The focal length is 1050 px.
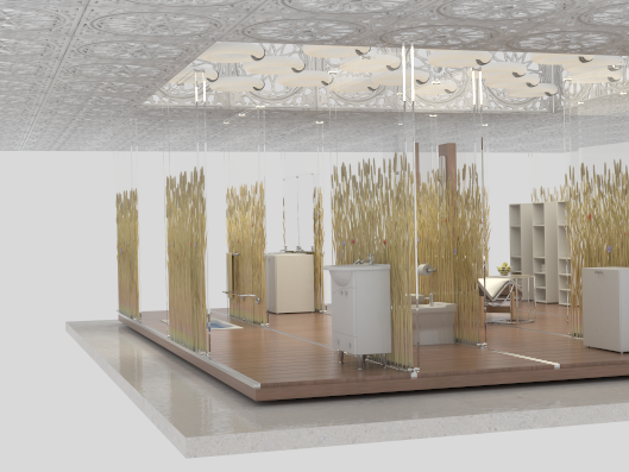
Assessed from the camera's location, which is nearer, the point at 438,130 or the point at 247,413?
the point at 247,413

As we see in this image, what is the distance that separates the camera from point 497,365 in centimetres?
851

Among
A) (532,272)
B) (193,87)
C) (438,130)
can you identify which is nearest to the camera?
(193,87)

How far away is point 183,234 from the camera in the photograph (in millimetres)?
10188

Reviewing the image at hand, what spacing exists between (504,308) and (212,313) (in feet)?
14.0

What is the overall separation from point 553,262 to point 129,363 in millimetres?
7162

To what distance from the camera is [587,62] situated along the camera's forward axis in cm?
1237

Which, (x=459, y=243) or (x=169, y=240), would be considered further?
(x=169, y=240)

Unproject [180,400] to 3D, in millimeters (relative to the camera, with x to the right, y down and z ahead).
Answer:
(-1035, 1265, 8118)

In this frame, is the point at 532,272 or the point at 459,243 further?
the point at 532,272

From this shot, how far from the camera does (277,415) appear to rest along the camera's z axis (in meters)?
7.35

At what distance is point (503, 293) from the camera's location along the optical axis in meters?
13.1

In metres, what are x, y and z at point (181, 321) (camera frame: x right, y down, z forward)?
(-1.31, 0.85, 10.41)

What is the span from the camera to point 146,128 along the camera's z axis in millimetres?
16736

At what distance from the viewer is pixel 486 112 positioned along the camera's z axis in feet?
50.5

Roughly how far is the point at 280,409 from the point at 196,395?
3.34ft

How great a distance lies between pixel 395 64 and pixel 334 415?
2.80 m

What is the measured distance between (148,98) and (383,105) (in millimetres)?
5163

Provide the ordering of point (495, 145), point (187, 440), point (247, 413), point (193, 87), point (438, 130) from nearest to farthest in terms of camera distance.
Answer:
point (187, 440), point (247, 413), point (193, 87), point (438, 130), point (495, 145)

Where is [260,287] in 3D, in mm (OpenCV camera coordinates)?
(-627, 600, 12353)

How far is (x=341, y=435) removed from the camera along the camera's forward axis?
6929mm

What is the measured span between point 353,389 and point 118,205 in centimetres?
779

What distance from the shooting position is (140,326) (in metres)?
13.2
